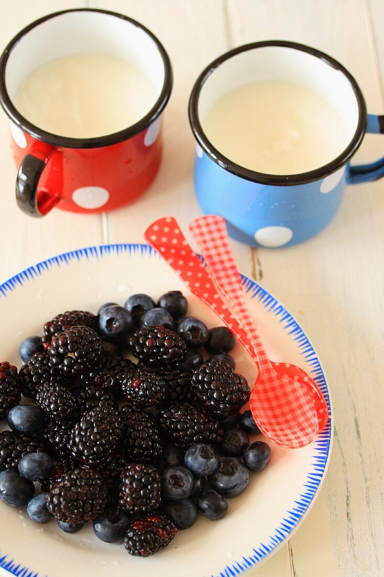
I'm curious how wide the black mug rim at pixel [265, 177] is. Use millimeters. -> about 81 mm
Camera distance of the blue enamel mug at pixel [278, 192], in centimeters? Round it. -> about 42 cm
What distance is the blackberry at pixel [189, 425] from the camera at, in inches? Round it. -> about 15 in
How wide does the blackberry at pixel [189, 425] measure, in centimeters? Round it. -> about 2 cm
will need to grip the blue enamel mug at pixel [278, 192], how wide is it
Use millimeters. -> about 90 mm
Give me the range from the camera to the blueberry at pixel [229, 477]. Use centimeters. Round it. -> about 38 cm
